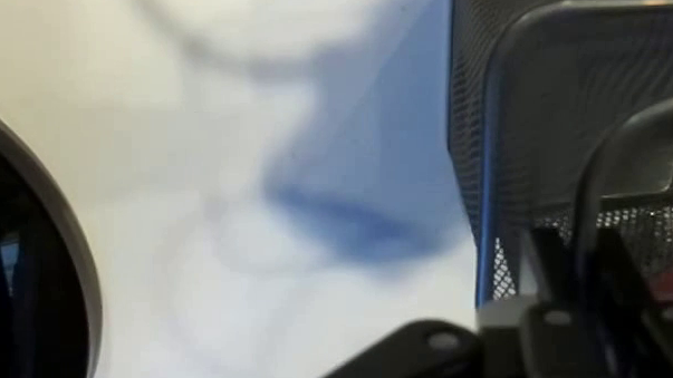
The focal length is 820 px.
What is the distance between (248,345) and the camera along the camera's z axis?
34.1 centimetres

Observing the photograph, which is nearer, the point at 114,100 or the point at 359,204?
the point at 114,100

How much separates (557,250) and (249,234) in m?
0.182

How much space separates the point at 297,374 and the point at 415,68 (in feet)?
0.463

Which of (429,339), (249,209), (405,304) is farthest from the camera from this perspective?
(405,304)

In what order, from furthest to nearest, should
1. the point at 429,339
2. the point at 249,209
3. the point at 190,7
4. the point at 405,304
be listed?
the point at 405,304, the point at 249,209, the point at 190,7, the point at 429,339

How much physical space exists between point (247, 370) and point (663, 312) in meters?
0.245

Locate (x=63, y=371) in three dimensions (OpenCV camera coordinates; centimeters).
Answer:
(-10.1, 6.8, 31.6)

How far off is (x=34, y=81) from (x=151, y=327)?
0.346ft

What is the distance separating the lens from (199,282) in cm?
32.5

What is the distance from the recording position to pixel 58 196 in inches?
11.77

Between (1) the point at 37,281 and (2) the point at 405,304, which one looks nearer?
(1) the point at 37,281

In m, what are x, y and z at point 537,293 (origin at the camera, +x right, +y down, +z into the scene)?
(0.035, 0.019, 0.141)

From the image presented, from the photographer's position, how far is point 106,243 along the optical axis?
0.314m

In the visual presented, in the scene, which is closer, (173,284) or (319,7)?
(319,7)

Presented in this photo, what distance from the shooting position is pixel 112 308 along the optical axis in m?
0.326

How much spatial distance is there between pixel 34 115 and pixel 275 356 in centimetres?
13.3

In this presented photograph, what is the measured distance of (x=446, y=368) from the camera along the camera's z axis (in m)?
0.114

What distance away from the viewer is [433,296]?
0.341m

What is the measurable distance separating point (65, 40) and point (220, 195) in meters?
0.075

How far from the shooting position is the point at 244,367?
34.5 cm

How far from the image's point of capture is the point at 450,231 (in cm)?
32.8

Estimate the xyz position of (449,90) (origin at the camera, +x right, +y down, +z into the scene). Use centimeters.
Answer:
(4.2, -3.6, 30.0)
